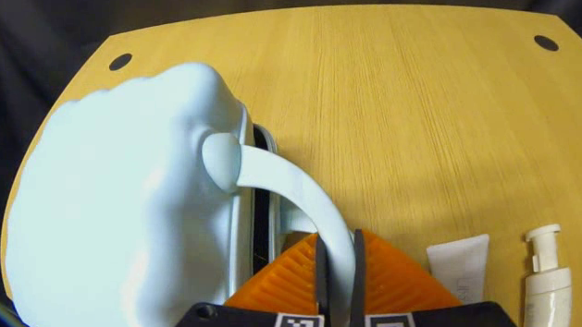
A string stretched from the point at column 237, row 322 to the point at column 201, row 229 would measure 7.5 cm.
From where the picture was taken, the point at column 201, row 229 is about 14.4 cm away.
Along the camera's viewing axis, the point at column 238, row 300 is 9.6 cm out.
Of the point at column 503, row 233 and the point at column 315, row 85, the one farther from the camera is the point at column 315, row 85.
